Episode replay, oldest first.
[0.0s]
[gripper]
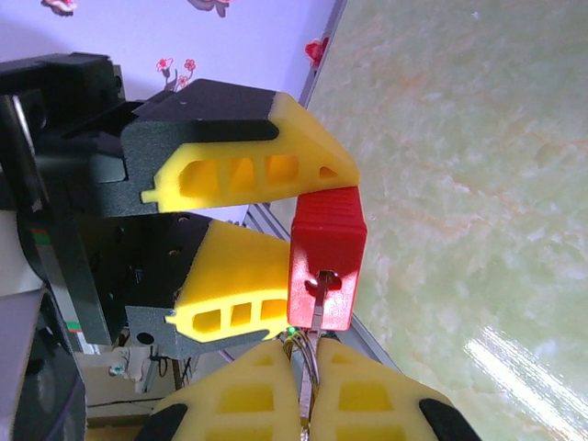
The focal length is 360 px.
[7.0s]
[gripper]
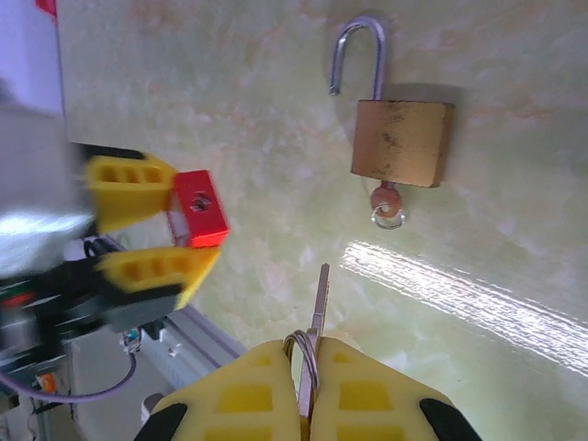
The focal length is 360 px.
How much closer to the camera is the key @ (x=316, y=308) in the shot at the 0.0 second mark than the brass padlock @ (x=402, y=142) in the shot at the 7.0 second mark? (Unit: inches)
2.8
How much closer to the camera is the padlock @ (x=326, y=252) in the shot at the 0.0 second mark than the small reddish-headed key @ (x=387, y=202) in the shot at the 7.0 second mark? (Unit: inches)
3.7
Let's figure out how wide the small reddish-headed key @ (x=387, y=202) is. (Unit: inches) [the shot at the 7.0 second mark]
0.6
